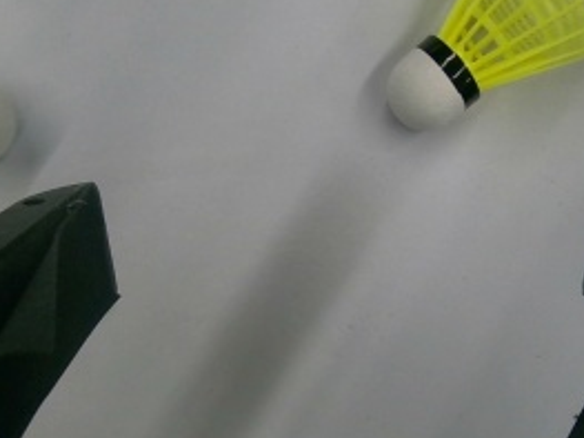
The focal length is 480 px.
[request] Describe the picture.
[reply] A yellow shuttlecock with a white tip lies on a pale surface, with a dark angular object at the left edge and part of a whitish rounded object above it.
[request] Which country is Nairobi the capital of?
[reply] Kenya
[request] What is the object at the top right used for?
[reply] It is hit back and forth with rackets in badminton.
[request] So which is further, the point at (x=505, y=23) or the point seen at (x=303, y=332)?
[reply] The point seen at (x=303, y=332) is further.
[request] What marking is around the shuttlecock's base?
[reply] A black band
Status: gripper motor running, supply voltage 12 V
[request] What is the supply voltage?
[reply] The supply voltage is 12 V.
